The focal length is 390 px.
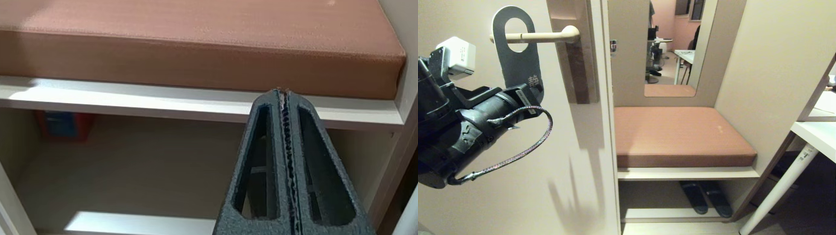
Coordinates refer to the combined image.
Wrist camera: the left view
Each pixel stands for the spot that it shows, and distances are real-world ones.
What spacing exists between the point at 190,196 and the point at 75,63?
42.8cm

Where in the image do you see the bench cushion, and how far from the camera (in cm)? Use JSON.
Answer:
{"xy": [188, 8], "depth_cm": 65.7}

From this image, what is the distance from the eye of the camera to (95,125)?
109.3 centimetres

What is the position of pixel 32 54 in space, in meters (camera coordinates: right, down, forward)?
(-0.276, -0.098, 0.638)

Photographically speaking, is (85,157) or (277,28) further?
(85,157)

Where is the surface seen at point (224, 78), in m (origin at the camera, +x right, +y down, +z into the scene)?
(0.025, -0.060, 0.624)

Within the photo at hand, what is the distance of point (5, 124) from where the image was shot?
898mm

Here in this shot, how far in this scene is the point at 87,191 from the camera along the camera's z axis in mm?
939

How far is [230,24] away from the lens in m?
0.62

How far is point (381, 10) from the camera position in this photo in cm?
67.1

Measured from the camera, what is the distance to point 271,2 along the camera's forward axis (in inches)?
26.72

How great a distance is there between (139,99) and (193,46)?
121mm

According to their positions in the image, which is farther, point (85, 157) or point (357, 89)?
point (85, 157)

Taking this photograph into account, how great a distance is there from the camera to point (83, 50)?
0.62 m

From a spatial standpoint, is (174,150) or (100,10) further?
(174,150)

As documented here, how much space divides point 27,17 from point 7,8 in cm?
5.2

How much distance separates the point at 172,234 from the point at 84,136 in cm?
37.8

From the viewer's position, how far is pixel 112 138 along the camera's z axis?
105.8cm
